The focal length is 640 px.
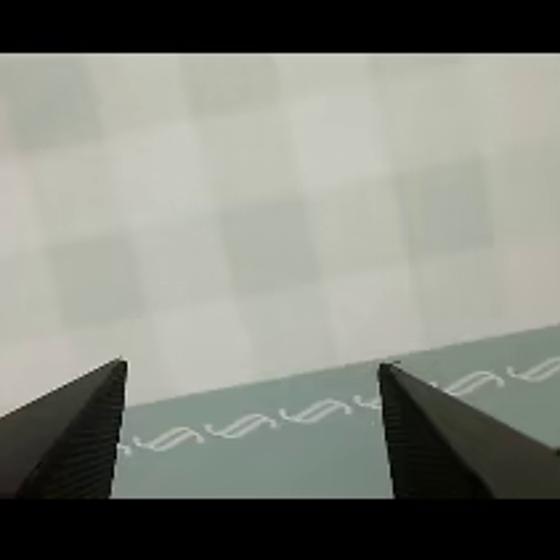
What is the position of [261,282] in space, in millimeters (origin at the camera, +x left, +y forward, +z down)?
(8, 282, 1)

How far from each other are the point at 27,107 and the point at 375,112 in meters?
0.147

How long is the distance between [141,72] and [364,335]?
0.487ft

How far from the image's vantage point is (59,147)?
0.892 ft

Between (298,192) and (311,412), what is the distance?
0.100m

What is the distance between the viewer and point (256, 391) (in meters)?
0.289

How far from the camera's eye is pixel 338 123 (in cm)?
27.1

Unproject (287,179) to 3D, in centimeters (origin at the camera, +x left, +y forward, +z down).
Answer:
(-0.3, 27.4, -4.3)

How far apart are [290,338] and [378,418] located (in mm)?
54

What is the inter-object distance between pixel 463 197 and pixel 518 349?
72 mm

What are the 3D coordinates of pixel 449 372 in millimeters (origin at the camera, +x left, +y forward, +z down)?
(-76, 287, 42)

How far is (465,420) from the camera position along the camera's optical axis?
9.2 cm

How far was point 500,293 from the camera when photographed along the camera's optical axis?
0.282 meters

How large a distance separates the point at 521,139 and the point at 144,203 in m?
0.162

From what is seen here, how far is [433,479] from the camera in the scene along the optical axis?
0.300 feet

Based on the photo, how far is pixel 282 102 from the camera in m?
0.270

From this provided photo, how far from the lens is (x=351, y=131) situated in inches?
10.68

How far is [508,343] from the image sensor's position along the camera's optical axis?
0.936 ft
